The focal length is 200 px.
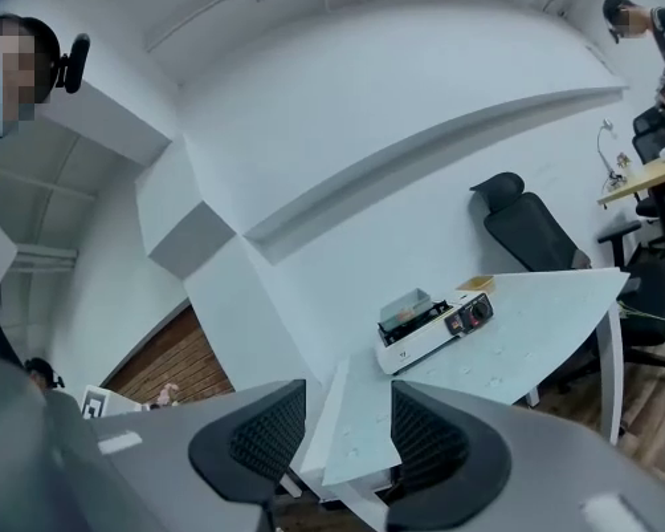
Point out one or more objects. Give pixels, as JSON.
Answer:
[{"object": "pan", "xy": [407, 308]}]

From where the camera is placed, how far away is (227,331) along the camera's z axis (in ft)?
2.688

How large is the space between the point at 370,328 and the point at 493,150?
1209 millimetres

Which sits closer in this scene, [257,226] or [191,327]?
[257,226]

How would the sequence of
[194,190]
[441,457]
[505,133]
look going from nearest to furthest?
[441,457] < [194,190] < [505,133]

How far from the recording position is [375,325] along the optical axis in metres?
0.886

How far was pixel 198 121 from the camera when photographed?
2.936 feet

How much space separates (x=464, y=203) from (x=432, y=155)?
0.302 m

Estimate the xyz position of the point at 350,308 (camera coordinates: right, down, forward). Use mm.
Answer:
(83, 198, 915)

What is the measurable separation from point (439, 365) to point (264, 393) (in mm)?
447

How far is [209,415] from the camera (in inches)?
2.31

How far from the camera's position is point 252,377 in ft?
2.564

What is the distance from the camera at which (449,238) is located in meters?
0.871

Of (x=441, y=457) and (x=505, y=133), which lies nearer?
(x=441, y=457)

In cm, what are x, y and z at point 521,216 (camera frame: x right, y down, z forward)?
(84.4, -24.3, 68.9)

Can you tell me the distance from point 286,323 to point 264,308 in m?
0.111

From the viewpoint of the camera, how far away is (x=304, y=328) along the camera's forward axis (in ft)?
2.967

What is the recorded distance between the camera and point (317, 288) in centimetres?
95.0
